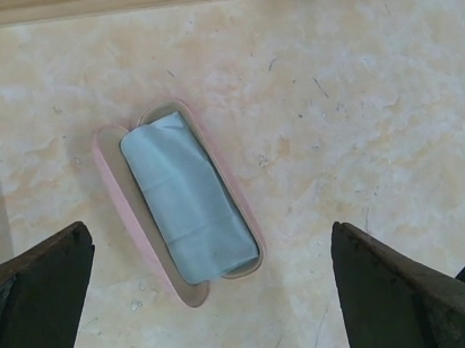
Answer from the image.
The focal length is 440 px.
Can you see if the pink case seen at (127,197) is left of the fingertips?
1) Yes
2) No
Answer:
1
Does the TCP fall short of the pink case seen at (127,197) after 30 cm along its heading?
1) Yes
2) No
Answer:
2
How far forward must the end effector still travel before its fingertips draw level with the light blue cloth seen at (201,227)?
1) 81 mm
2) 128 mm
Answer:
2
